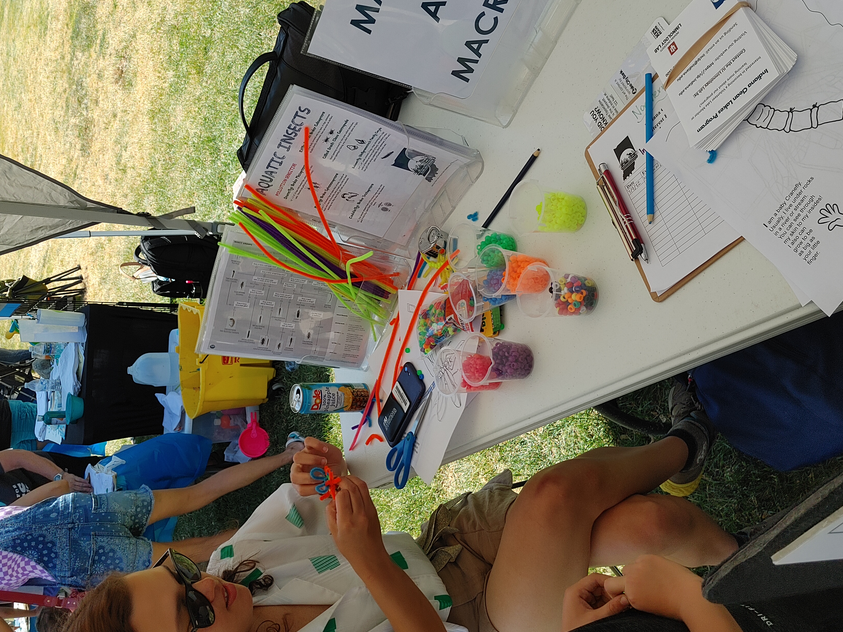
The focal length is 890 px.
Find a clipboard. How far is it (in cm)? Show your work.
Location: (638, 261)
Edge pixels: (607, 123), (686, 281)
Size in pixels = √((686 - 607)² + (281 - 123)²) = 177 px
Physical size ≈ 23.4 cm
Distance from the camera = focal length × physical size / size in pixels = 890 × 23.4 / 177 = 117.7 cm
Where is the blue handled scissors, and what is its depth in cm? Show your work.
Location: (406, 448)
Edge pixels: (394, 485), (433, 382)
Size in pixels = √((433 - 394)² + (485 - 382)²) = 110 px
Physical size ≈ 18.8 cm
Distance from the camera = focal length × physical size / size in pixels = 890 × 18.8 / 110 = 152.1 cm
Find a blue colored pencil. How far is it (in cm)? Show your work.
Location: (649, 155)
Edge pixels: (649, 72), (650, 223)
Size in pixels = √((650 - 649)² + (223 - 72)²) = 151 px
Physical size ≈ 19.6 cm
Distance from the camera = focal length × physical size / size in pixels = 890 × 19.6 / 151 = 115.5 cm
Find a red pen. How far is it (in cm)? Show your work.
Location: (625, 216)
Edge pixels: (601, 162), (648, 263)
Size in pixels = √((648 - 601)² + (263 - 162)²) = 111 px
Physical size ≈ 14.7 cm
Distance from the camera = focal length × physical size / size in pixels = 890 × 14.7 / 111 = 117.9 cm
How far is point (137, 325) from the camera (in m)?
2.764
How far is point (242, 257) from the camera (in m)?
1.713
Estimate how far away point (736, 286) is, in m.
1.064
